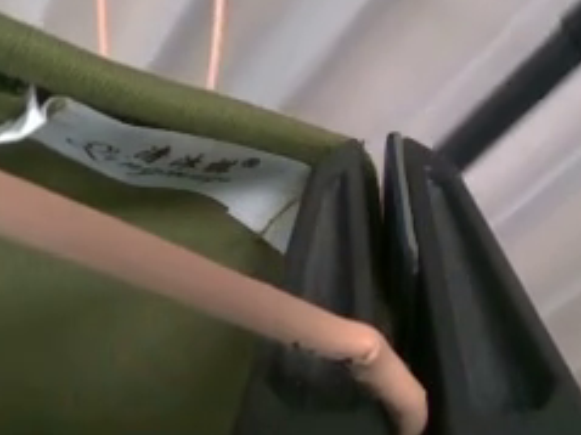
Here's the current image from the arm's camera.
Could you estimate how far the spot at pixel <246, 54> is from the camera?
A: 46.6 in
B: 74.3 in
A
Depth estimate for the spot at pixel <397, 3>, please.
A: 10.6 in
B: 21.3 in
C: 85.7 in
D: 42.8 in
D
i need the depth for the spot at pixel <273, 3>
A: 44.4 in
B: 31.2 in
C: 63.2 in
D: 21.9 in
A
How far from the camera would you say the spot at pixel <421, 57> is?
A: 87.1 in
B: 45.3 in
B
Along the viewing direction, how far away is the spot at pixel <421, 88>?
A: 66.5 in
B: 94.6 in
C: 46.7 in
C
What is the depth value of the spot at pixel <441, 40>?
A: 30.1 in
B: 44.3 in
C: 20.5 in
B
